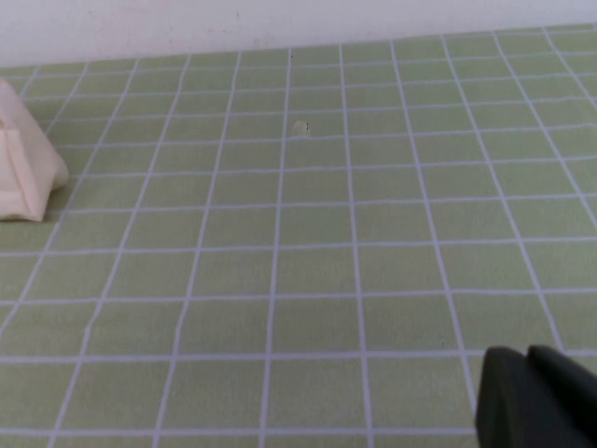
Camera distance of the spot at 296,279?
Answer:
Around 0.337 metres
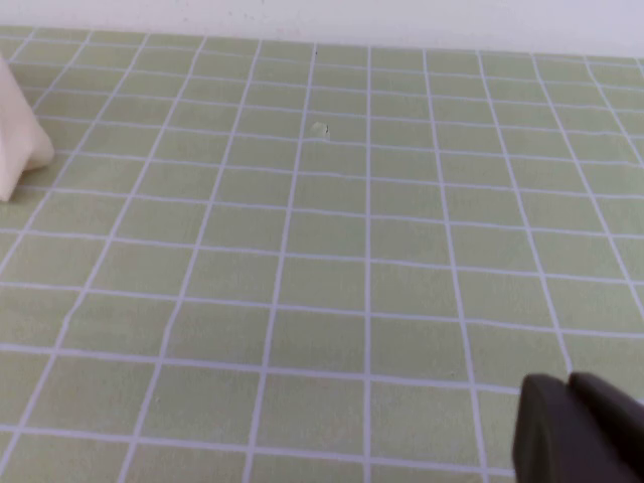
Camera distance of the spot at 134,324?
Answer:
Around 0.309 metres
